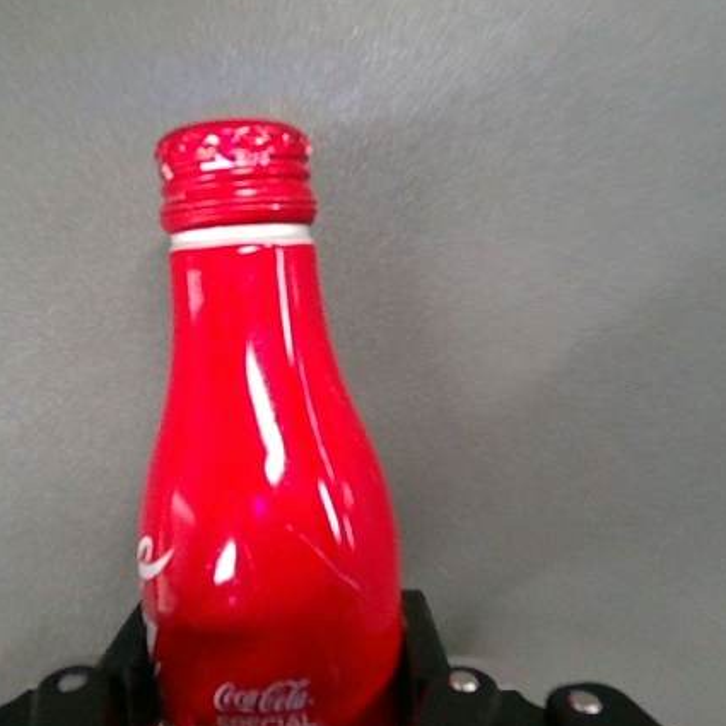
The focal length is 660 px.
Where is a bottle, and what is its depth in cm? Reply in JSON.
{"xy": [267, 549], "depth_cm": 10.4}
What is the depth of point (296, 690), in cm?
10.6
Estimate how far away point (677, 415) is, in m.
0.17
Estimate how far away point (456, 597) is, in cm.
17.1
